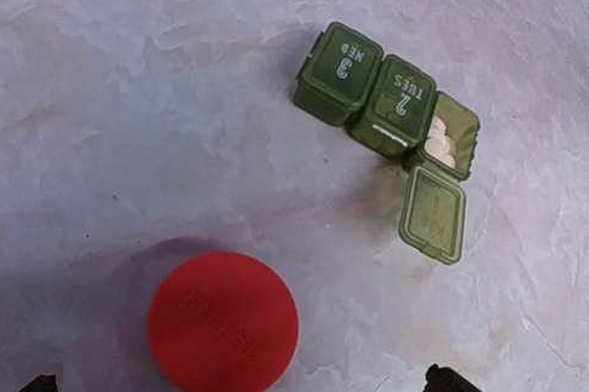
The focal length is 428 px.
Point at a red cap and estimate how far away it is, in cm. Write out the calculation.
Pixel: (223, 325)
Endpoints: (169, 273), (277, 381)
Size in the image = √((277 - 169)² + (381 - 273)²) = 153 px
True size ≈ 5.1 cm
Depth = focal length · true size / size in the image = 428 · 5.1 / 153 = 14.3 cm
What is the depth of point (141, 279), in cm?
15.2
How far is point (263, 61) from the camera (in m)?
0.194
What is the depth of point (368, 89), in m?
0.172
